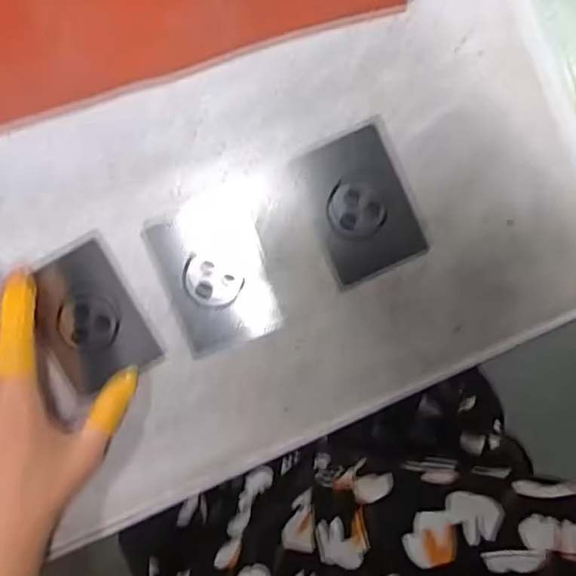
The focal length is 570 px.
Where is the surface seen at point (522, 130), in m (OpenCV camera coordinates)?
(0.145, -0.098, 0.352)

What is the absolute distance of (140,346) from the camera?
13.98 inches

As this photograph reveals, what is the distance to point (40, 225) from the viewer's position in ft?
1.133

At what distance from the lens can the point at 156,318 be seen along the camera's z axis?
354 millimetres

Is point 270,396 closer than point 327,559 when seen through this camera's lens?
No

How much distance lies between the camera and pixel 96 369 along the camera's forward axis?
0.357 m

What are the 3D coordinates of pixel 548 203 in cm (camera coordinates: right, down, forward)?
(16.3, -5.3, 35.7)

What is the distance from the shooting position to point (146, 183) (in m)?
0.347

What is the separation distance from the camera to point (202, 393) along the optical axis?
360 mm

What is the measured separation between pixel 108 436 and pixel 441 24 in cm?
32.1

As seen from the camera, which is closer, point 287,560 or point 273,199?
point 287,560

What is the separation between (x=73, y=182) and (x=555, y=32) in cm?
30.9

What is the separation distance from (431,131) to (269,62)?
0.107 m

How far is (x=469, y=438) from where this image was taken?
0.469 metres

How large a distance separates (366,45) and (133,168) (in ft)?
0.527

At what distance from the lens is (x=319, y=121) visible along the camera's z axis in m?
0.349

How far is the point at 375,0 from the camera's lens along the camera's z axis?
1.121 ft

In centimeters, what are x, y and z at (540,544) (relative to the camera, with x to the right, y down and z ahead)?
(8.9, 9.1, 20.1)

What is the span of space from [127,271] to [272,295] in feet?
0.297

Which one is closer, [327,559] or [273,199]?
[327,559]

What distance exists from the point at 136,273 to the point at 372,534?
20.5 centimetres
